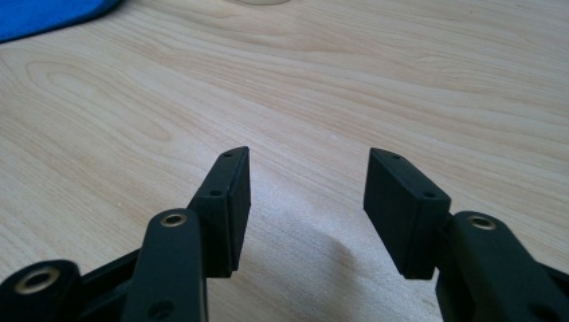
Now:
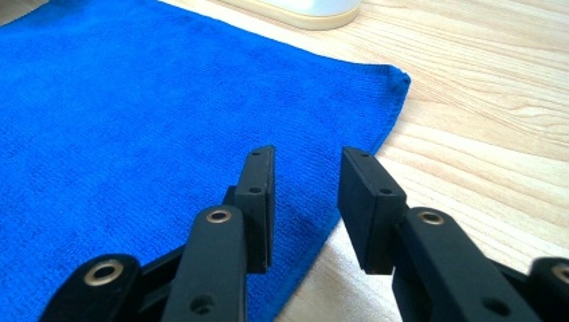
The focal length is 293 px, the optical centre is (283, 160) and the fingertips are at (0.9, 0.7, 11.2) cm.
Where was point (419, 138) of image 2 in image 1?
[343, 78]
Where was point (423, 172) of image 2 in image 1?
[345, 99]
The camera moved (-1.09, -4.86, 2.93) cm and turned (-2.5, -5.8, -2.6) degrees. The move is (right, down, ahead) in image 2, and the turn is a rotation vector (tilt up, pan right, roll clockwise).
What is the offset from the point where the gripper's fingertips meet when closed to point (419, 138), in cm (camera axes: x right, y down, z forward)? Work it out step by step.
In image 1: (343, 78)
Lens distortion: small
Without the rotation = (343, 78) rotated by (2.5, 5.8, 2.6) degrees = (380, 65)
Parallax in y = 65 - 138 = -73 px
Pixels from centre = 65 - 160 = -95 px
Depth = (focal length * move down - pixels from centre * move ahead) / parallax = (293 * (-4.86) - (-95) * 2.93) / (-73) = (-1423.98 - (-278.35)) / (-73) = -1145.63 / (-73) = 15.7 cm
Right of the camera = (x - centre x) * depth / focal length = (419 - 283) * 15.7 / 293 = 7.3 cm
Down from the camera = (y - centre y) * depth / focal length = (138 - 160) * 15.7 / 293 = -1.2 cm
Offset = (right, down, depth) - fingertips = (7.3, -1.2, 15.7) - (0.9, 0.7, 11.2) = (6.4, -1.9, 4.5) cm
Between the fingers? no
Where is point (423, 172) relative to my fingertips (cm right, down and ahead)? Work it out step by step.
In image 1: (345, 99)
Lens distortion: small
Without the rotation = (345, 99) rotated by (2.5, 5.8, 2.6) degrees = (381, 87)
Parallax in y = 87 - 172 = -85 px
Pixels from centre = 87 - 160 = -73 px
Depth = (focal length * move down - pixels from centre * move ahead) / parallax = (293 * (-4.86) - (-73) * 2.93) / (-85) = (-1423.98 - (-213.89)) / (-85) = -1210.09 / (-85) = 14.2 cm
Right of the camera = (x - centre x) * depth / focal length = (423 - 283) * 14.2 / 293 = 6.8 cm
Down from the camera = (y - centre y) * depth / focal length = (172 - 160) * 14.2 / 293 = 0.6 cm
Offset = (right, down, depth) - fingertips = (6.8, 0.6, 14.2) - (0.9, 0.7, 11.2) = (5.9, -0.1, 3.0) cm
Between the fingers? no
